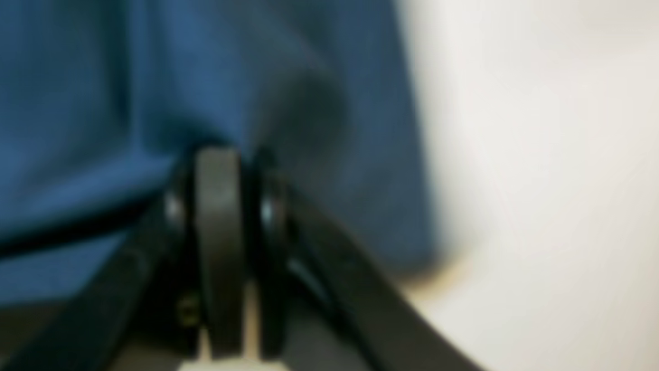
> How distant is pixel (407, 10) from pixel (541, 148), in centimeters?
Pixel (407, 10) lies at a distance from pixel (541, 148) of about 6.5 cm.
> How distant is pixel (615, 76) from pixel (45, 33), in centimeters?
Pixel (615, 76) lies at a distance from pixel (45, 33) of about 18.6 cm.
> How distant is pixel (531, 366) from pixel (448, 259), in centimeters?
Pixel (531, 366) lies at a distance from pixel (448, 259) of about 4.6 cm.
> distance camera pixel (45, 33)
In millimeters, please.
Pixel (45, 33) lies at roughly 134 mm from the camera.
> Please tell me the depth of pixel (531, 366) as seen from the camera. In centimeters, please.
Pixel (531, 366) is at a depth of 17.4 cm.
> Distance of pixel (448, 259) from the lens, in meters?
Pixel (448, 259) appears at a camera distance of 0.170 m.
